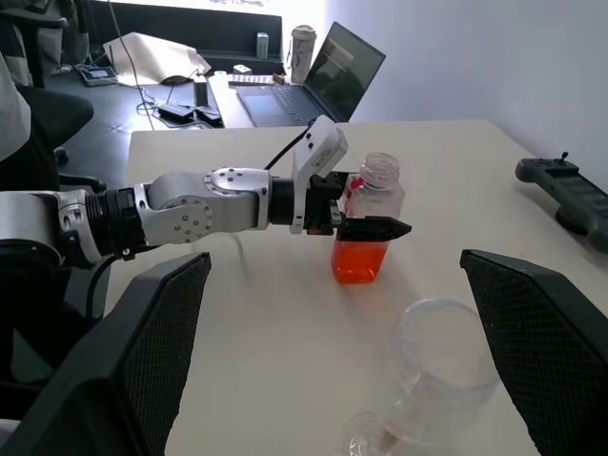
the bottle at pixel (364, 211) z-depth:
37.2 centimetres
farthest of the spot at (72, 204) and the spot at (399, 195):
The spot at (399, 195)
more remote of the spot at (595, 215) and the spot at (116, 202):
The spot at (595, 215)
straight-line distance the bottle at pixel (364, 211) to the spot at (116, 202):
23.0 centimetres
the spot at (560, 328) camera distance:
6.7 centimetres
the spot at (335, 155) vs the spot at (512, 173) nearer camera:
The spot at (335, 155)
